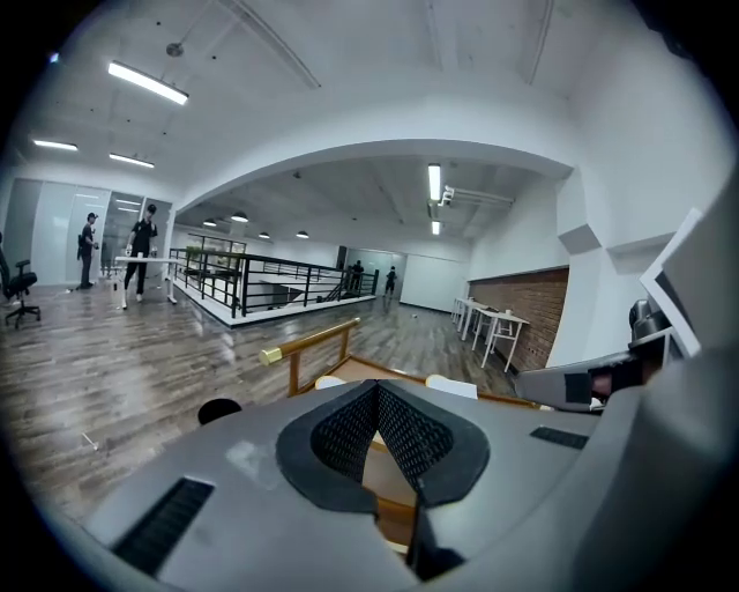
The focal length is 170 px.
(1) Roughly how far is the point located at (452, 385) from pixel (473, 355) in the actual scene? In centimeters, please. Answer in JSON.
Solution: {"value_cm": 260}
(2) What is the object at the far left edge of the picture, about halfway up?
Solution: A black office chair on wheels
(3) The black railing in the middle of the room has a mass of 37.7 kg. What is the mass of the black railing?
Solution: The black railing has a mass of 37.7 kg.
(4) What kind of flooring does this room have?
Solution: The floor is covered in grey-brown wood-look planks.
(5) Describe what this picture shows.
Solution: A fisheye view over a grey gripper with black textured fingers shows a large white-walled room with a black railing, white tables along a brick wall, and several people in dark clothes standing in the background.
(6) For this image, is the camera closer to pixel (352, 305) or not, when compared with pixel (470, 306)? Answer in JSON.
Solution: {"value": false}
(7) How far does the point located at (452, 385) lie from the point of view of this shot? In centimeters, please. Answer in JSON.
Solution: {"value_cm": 44}
